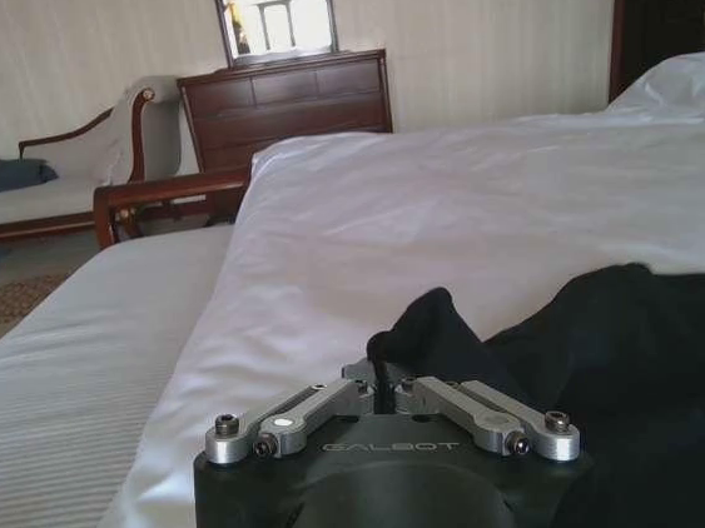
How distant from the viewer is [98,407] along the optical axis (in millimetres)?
647

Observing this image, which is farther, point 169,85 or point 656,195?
point 169,85

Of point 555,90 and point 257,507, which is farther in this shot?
point 555,90

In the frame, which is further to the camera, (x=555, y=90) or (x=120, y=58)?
(x=555, y=90)

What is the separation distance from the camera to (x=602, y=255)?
46.2cm

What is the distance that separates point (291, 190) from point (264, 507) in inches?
32.67

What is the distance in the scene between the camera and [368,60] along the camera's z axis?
269.5 cm

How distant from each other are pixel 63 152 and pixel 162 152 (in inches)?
30.32

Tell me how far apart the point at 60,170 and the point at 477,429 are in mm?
3488

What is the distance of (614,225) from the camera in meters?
0.530

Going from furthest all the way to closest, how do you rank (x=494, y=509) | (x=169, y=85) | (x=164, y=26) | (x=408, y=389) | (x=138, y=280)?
(x=164, y=26) > (x=169, y=85) > (x=138, y=280) > (x=408, y=389) > (x=494, y=509)

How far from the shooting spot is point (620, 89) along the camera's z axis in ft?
10.593

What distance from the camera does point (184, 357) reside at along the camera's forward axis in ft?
1.362

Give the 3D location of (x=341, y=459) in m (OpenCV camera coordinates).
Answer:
(-0.003, 0.047, 0.118)

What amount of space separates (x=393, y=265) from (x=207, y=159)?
8.294ft

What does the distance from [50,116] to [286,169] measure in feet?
8.906

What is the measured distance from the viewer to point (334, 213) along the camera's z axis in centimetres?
71.5

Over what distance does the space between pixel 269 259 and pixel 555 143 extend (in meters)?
0.644

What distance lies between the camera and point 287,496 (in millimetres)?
106

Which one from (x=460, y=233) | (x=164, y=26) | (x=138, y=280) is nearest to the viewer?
(x=460, y=233)

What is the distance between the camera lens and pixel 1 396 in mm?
701

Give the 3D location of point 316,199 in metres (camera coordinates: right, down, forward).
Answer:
(-0.059, -0.105, 0.809)

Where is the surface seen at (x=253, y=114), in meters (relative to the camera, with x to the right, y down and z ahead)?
(-0.549, -0.831, 2.734)
